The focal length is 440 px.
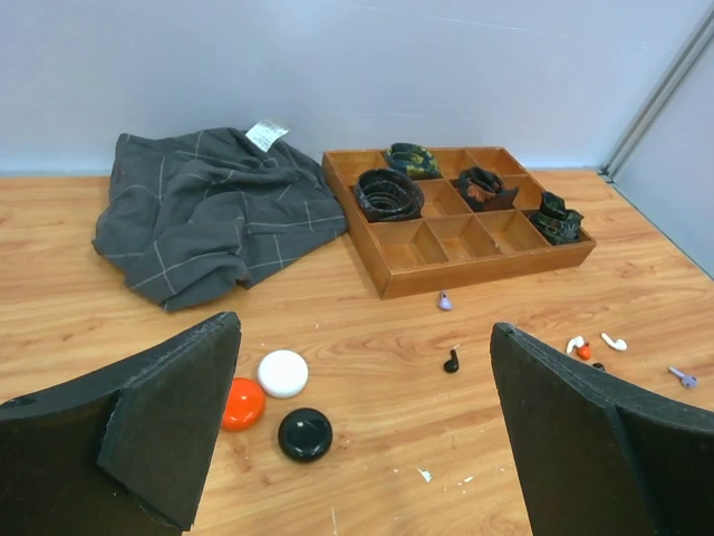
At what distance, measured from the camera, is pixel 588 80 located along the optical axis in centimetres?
77.9

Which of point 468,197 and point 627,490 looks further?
point 468,197

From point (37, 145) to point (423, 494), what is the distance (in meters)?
0.630

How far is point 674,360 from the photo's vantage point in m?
0.575

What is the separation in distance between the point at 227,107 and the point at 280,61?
0.098 metres

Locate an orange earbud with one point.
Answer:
[582, 352]

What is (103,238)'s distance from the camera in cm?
46.6

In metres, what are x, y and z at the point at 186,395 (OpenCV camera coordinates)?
(-0.045, 0.031, 0.110)

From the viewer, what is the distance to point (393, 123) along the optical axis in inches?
28.14

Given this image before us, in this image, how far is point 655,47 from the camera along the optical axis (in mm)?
770

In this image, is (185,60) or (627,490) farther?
(185,60)

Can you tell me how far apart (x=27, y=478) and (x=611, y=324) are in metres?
0.664

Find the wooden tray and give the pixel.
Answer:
(491, 269)

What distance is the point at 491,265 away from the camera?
57.1cm

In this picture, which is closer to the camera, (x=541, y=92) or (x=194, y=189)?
(x=194, y=189)

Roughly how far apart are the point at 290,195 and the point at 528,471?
0.518 meters

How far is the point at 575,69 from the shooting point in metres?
0.750

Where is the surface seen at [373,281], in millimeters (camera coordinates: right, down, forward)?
(12, 13, 554)

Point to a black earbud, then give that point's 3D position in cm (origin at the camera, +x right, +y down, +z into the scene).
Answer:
(452, 360), at (10.0, 10.0, 49.3)

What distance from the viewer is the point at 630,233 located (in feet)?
2.534

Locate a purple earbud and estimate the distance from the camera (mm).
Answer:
(445, 299), 548 mm
